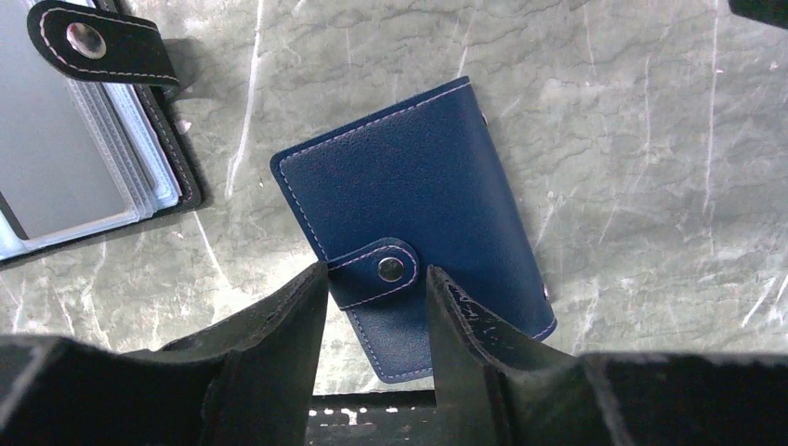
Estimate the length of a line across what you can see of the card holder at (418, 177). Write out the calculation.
Actual size: about 7.3 cm
Opposite edges: (330, 277), (515, 203)
Size in pixels = sqrt((515 - 330)^2 + (277 - 203)^2) = 199 px
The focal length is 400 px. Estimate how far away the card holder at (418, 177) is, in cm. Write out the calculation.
Depth = focal length * actual size / size in pixels = 400 * 7.3 / 199 = 14.7 cm
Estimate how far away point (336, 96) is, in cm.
15.2
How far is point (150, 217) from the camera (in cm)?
16.7
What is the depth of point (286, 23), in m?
0.145
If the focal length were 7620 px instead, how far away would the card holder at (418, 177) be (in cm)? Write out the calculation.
Depth = focal length * actual size / size in pixels = 7620 * 7.3 / 199 = 279.5 cm
